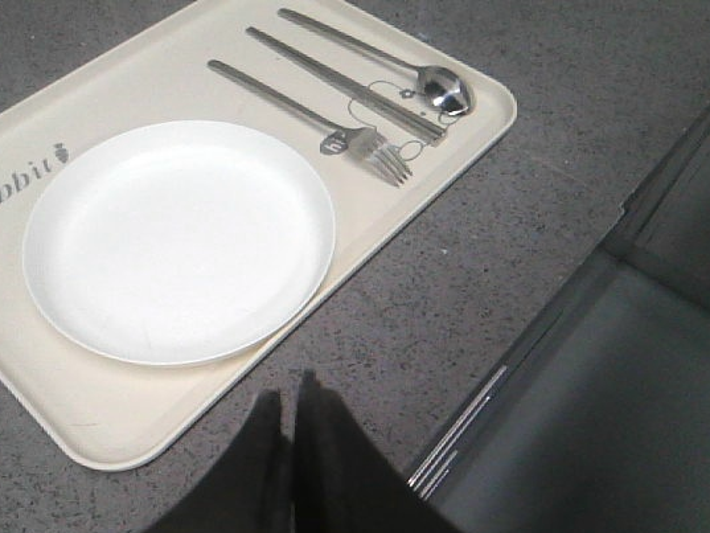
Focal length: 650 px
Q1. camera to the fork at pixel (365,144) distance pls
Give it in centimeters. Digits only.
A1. 45.0

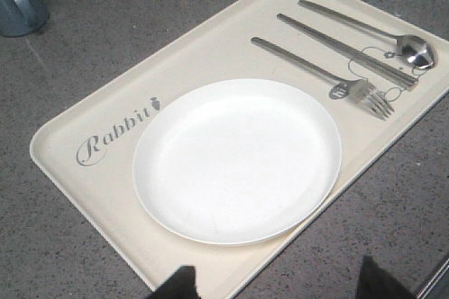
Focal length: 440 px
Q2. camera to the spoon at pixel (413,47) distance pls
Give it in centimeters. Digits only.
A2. 46.3

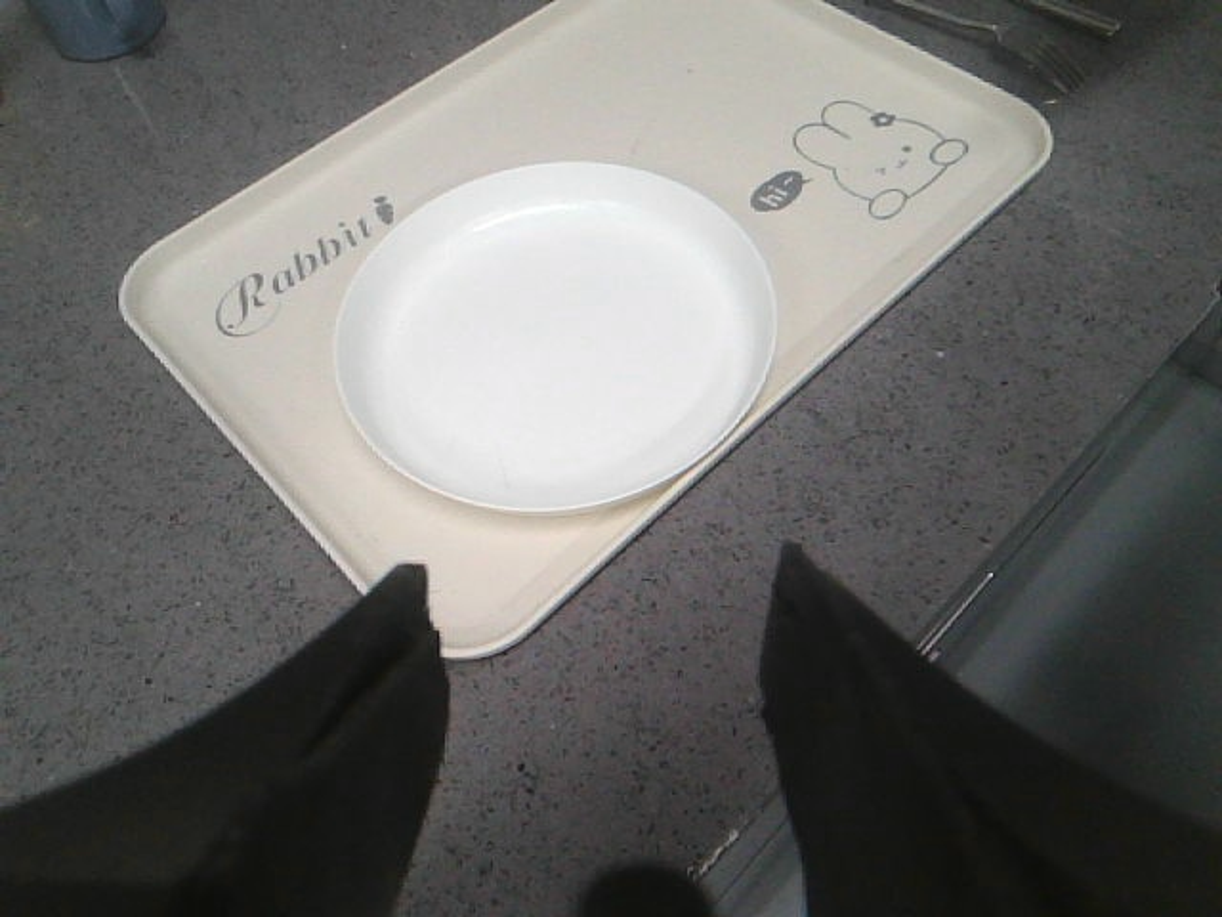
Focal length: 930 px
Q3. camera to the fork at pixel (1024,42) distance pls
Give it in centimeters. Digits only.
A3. 49.2

